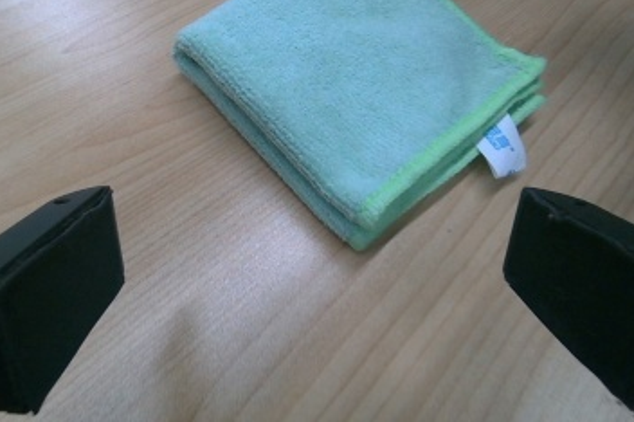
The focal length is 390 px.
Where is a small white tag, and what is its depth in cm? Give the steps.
Pixel: (501, 146)
Endpoints: (491, 128), (516, 171)
Size in pixels = sqrt((516 - 491)^2 + (171 - 128)^2) = 50 px
True size ≈ 2.0 cm
Distance from the camera = focal length * true size / size in pixels = 390 * 2.0 / 50 = 15.6 cm
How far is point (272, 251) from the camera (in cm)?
14.4
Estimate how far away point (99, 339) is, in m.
0.126
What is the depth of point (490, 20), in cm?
21.6
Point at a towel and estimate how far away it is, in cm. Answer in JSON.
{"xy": [362, 83], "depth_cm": 15.5}
